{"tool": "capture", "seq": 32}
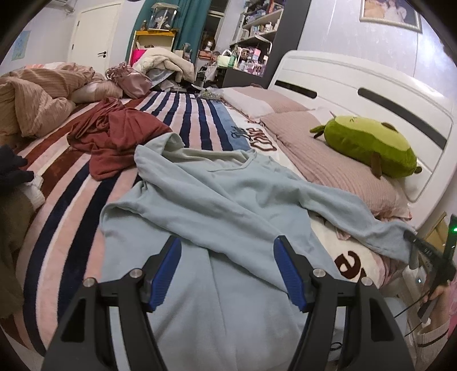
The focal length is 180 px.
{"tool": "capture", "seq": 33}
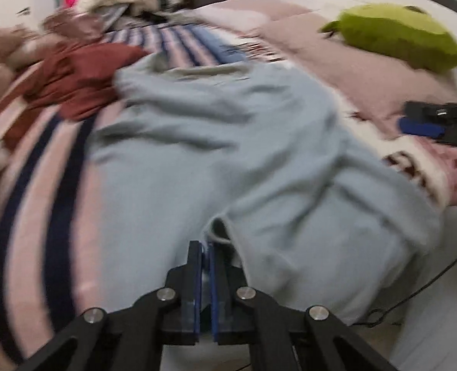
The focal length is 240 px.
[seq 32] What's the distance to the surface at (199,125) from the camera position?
61.6 cm or so.
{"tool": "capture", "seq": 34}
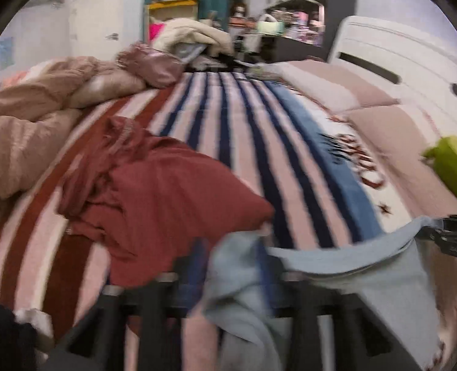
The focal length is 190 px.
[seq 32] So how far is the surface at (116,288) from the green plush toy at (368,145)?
About 61.4 cm apart.
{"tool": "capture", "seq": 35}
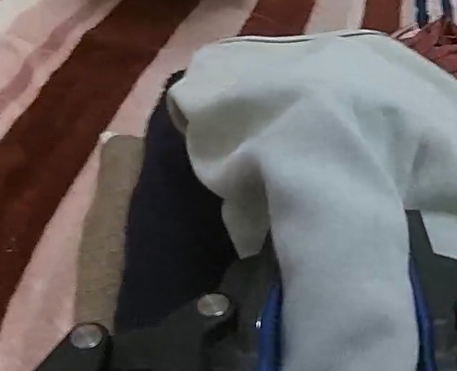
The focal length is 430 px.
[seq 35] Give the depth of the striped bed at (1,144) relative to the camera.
Approximately 30.4 cm.
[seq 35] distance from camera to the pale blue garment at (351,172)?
Close to 9.1 cm.
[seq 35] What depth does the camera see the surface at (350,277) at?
About 8.1 cm.
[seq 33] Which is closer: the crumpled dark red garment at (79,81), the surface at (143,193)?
That's the surface at (143,193).
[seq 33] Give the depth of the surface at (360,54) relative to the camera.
Maybe 44.5 cm.
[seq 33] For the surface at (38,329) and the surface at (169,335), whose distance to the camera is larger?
The surface at (38,329) sits farther back.
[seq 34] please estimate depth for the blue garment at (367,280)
The blue garment at (367,280) sits about 16.6 cm away.
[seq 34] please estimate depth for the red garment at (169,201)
About 16.4 cm.
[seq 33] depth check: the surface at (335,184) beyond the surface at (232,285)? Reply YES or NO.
YES
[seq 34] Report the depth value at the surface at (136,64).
The depth is 54.7 cm.
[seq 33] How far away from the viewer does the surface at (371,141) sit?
Its depth is about 31.2 cm.
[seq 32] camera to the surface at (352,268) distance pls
Its depth is about 23.9 cm.
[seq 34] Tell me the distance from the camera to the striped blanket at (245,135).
Looks like 42.7 cm.
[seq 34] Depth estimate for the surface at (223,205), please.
That's 17.1 cm.
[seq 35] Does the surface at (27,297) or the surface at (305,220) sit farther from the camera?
the surface at (27,297)
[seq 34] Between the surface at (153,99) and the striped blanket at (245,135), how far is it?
I'd say 39.1 cm.
